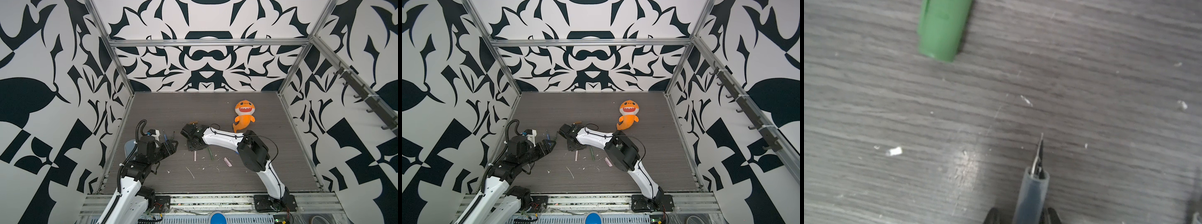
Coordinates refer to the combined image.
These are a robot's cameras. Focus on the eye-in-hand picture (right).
- Shift needed to aim at the pink pen near (x=1029, y=218), excluding any forward motion?
- 0.4 cm right and 0.6 cm up.
